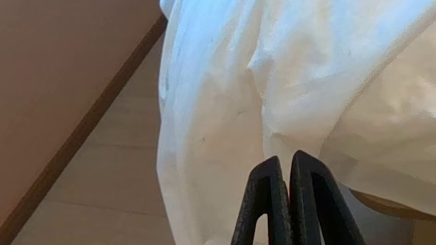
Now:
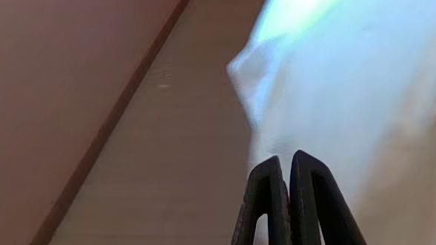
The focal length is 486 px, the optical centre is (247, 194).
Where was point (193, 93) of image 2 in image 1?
hidden
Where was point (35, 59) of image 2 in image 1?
out of view
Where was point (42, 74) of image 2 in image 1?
out of view
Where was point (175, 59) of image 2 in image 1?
out of view
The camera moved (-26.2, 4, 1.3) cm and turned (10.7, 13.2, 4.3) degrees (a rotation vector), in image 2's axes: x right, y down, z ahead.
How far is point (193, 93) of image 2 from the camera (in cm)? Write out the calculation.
In image 1: hidden, so can't triangulate
Depth: about 156.1 cm
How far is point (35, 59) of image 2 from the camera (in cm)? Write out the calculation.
In image 1: out of view, so can't triangulate
Depth: about 108.8 cm
